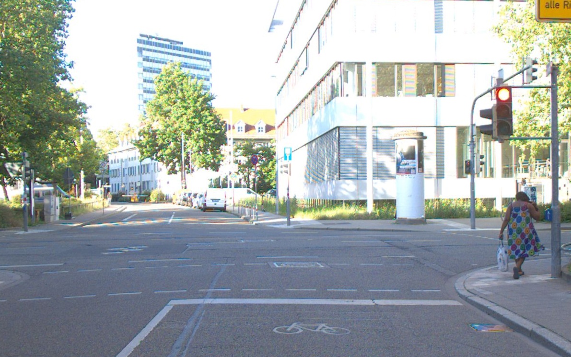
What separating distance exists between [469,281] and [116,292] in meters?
6.10

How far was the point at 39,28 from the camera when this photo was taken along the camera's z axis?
3279 centimetres

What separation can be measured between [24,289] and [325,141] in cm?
3992

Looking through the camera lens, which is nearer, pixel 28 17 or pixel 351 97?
pixel 28 17

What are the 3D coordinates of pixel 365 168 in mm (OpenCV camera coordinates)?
(4890, -554, 47161)

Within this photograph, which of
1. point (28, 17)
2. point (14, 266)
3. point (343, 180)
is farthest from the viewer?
point (343, 180)

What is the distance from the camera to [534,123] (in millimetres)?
38217

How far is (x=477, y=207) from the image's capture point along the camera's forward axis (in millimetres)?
41549

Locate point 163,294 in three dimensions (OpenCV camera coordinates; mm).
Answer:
(-1910, 1732, 12201)

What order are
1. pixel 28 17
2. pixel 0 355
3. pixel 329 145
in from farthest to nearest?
pixel 329 145 > pixel 28 17 > pixel 0 355

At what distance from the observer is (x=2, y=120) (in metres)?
42.5

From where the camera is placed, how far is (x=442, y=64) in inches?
1881

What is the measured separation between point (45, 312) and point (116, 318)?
1.66 metres

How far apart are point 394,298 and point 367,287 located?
1351 mm

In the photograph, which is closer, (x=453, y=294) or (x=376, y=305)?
(x=376, y=305)

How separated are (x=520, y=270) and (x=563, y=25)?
4.26 meters

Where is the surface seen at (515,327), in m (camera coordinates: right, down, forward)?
(2.85, 1.75, 9.45)

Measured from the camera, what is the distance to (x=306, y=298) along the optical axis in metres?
11.5

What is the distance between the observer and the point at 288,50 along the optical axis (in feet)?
258

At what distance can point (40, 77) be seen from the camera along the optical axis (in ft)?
120

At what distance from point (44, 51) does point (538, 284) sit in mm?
26518

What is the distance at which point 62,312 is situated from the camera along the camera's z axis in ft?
36.0

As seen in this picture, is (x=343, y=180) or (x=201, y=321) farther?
(x=343, y=180)
